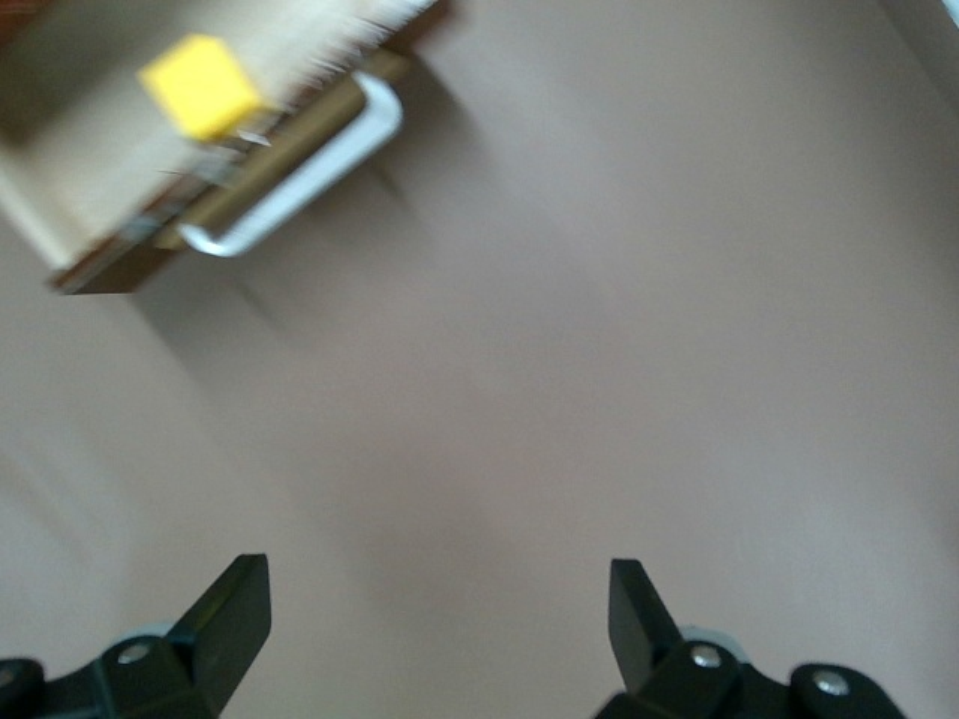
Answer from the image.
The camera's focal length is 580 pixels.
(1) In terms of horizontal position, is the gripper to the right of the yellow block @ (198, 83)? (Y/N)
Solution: Y
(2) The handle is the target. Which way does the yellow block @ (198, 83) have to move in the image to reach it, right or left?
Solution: right
